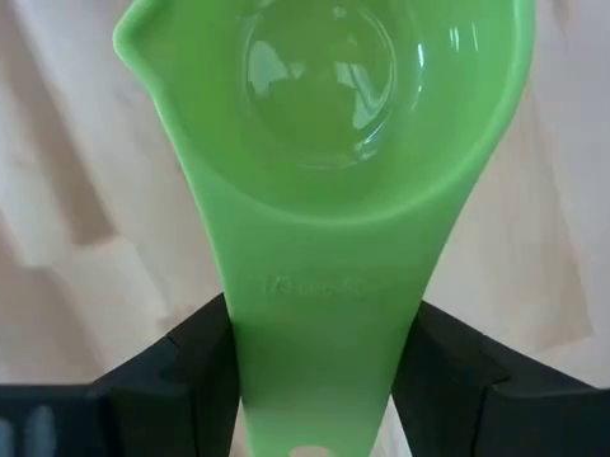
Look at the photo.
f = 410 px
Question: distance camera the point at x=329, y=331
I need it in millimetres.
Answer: 84

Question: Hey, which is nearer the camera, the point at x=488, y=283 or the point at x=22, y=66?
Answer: point at x=22, y=66

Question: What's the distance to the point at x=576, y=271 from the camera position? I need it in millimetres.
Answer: 185

